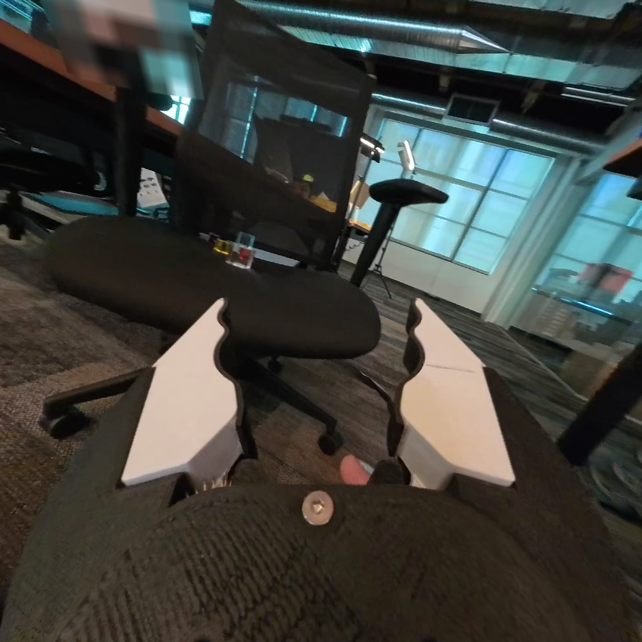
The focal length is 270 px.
From the look of it, the surface at x=637, y=235 is four thousand fifty millimetres from the camera.
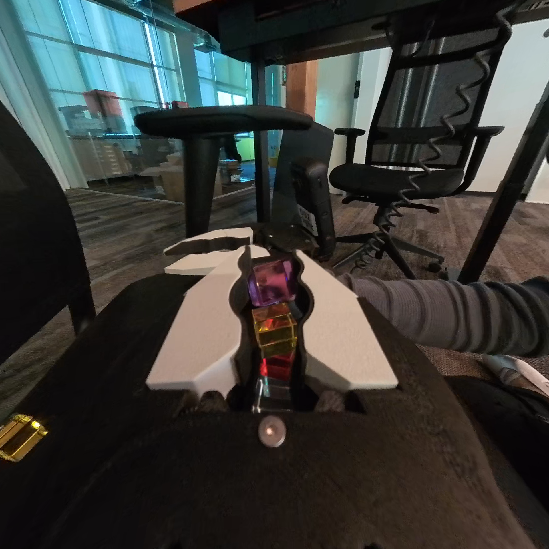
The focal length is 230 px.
From the look of it, the grey sleeve at x=445, y=314 is two hundred ninety-one millimetres from the camera.
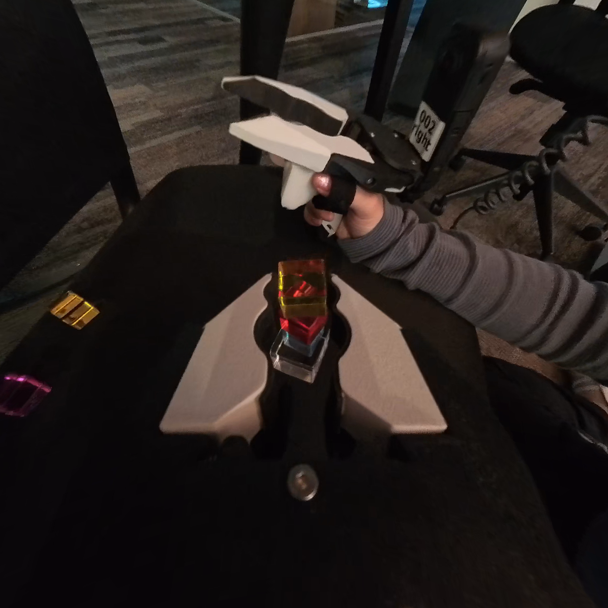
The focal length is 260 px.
From the look of it, the black seat at x=196, y=228 is three hundred twenty-six millimetres from the camera.
